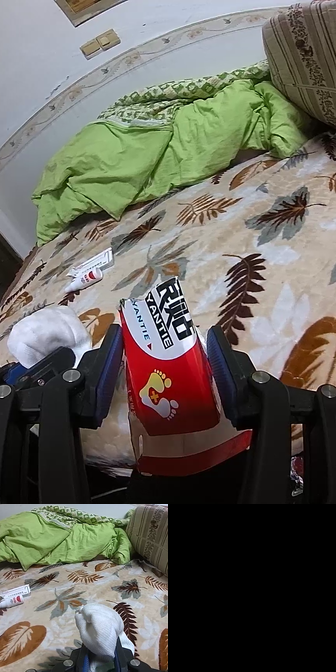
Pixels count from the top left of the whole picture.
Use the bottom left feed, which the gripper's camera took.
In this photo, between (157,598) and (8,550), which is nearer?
(157,598)

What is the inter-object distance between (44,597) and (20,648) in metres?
0.200

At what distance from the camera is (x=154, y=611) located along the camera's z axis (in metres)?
0.336

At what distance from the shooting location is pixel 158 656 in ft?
0.684

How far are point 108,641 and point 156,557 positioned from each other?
71.8 centimetres

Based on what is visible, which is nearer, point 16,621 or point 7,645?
point 7,645

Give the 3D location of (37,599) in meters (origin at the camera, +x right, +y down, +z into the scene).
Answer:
(-0.154, 0.033, 0.390)

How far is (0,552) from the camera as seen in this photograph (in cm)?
54.0

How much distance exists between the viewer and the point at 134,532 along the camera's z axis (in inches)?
28.08

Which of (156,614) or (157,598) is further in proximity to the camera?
(157,598)

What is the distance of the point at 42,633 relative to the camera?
10.45 inches

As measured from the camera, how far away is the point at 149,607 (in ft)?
1.161

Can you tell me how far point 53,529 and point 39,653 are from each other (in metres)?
0.656

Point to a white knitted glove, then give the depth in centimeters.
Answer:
[100, 629], 7.8 centimeters

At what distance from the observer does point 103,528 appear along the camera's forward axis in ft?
2.469

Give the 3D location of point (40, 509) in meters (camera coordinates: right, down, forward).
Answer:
(-0.331, -0.568, 0.735)

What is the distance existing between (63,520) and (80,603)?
578 millimetres

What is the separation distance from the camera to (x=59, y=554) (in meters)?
0.698
